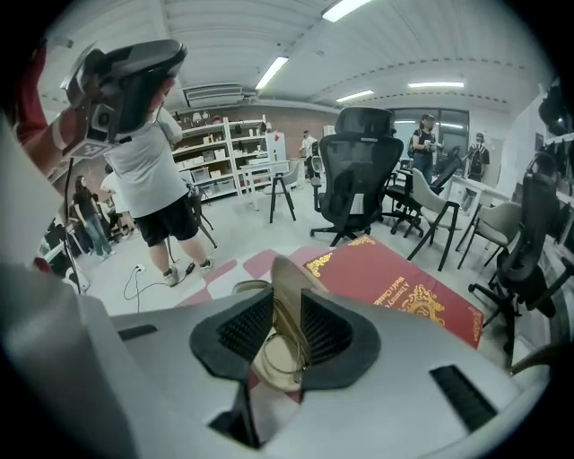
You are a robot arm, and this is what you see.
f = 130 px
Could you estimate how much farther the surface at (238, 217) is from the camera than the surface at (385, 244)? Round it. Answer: 3 ft
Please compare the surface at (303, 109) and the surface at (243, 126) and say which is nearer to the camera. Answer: The surface at (243, 126)
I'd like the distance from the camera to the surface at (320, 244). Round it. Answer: 5 ft
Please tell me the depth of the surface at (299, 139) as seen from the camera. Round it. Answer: 14 ft
